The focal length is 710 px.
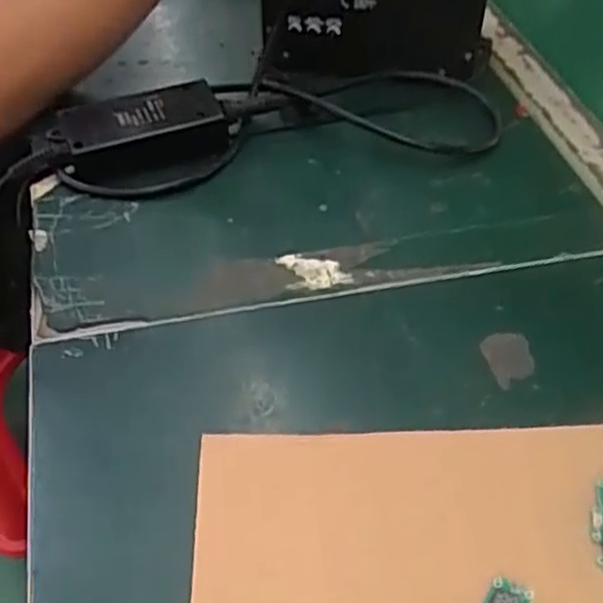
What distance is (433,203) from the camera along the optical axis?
512 millimetres

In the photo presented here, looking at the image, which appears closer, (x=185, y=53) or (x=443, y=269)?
(x=443, y=269)

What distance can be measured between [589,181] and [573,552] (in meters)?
0.303

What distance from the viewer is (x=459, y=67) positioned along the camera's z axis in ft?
1.990

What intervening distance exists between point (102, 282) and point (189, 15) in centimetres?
36.0

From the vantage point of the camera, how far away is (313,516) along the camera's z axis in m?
0.335

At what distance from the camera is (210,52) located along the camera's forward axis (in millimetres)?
665

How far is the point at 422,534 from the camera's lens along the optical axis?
332 mm

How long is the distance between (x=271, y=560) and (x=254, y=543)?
0.037ft

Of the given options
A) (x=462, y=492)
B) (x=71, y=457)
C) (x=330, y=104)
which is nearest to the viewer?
(x=462, y=492)

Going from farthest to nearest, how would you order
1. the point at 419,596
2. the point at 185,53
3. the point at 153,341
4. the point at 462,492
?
the point at 185,53 > the point at 153,341 > the point at 462,492 > the point at 419,596

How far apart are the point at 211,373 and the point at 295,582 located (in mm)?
181

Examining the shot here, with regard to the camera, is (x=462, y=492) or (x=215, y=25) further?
(x=215, y=25)

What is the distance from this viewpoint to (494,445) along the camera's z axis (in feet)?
1.215

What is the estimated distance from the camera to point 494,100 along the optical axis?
607 millimetres

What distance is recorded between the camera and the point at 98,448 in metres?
0.508

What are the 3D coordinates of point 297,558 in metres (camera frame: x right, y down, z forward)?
(-0.002, 0.121, 0.322)

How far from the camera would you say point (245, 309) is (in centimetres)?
44.6

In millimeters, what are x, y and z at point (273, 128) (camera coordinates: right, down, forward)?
(-22, -133, 576)

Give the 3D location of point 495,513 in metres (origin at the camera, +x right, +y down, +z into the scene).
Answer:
(0.096, 0.106, 0.341)

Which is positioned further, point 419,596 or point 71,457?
point 71,457

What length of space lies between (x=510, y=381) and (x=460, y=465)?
0.072 m

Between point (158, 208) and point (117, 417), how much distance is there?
15.1 centimetres
